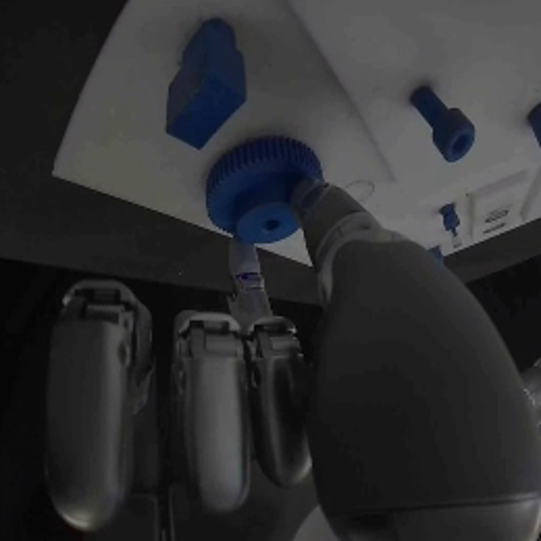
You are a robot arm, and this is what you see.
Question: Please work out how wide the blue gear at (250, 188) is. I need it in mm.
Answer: 36 millimetres

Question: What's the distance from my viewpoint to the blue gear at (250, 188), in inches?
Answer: I'd estimate 4.8 inches.

